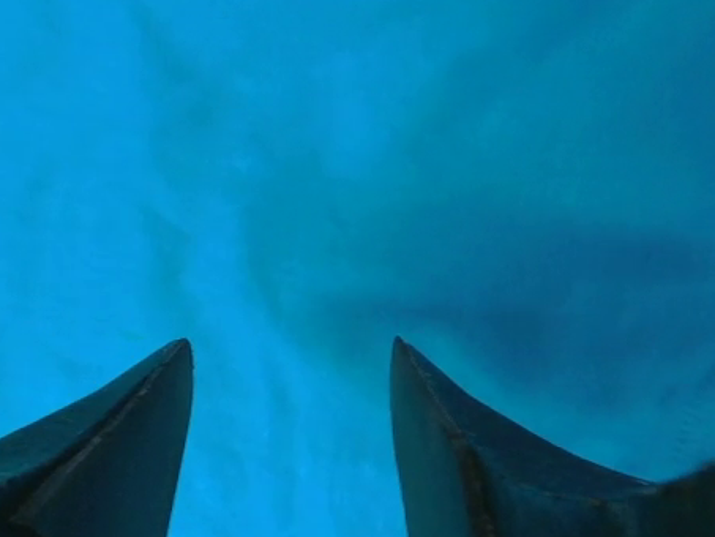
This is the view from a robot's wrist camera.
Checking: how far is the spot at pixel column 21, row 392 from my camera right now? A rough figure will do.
24 cm.

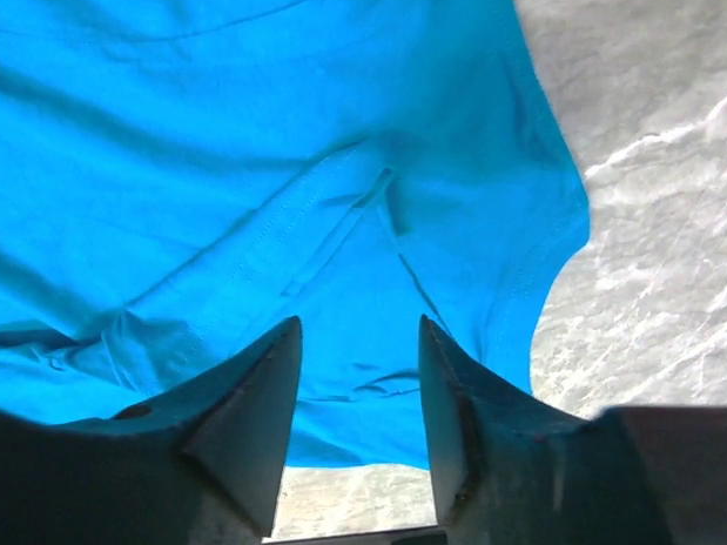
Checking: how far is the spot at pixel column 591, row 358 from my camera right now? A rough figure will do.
27 cm.

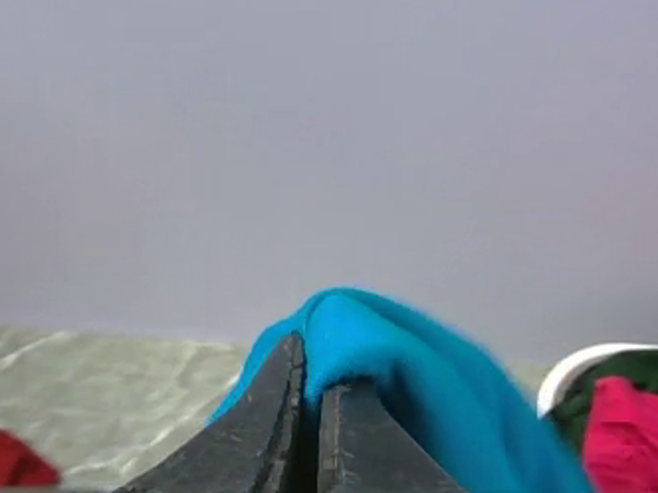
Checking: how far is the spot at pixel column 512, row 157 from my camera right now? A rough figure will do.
59 cm.

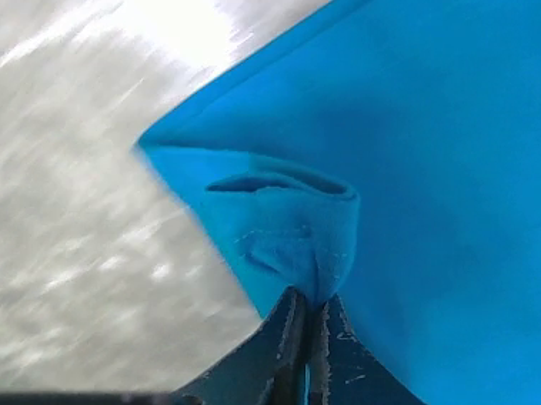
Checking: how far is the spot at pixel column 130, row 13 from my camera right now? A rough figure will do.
18 cm.

